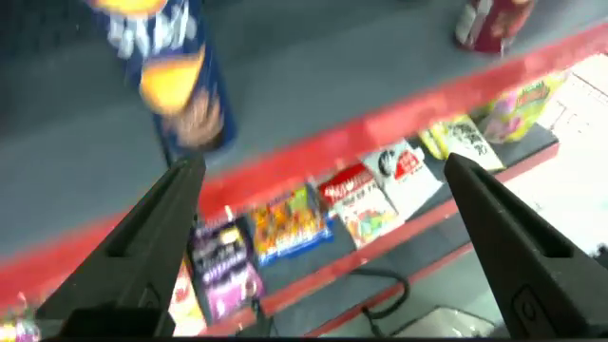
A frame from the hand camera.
[request] closer to camera: the point at [436, 322] or the packets at [285, 224]?
[reply] That's the packets at [285, 224].
[request] What's the depth of the point at [187, 15] in this frame? Use millimeters.
[reply] Approximately 192 millimeters.
[request] Depth reading at the point at [252, 64]? Use millimeters.
[reply] It's roughly 367 millimeters from the lens.
[request] How far does the camera sit from the point at [144, 134]? Use millimeters.
[reply] 308 millimeters.
[request] please estimate depth for the point at [173, 62]
Use millimeters.
[reply] Roughly 206 millimeters.
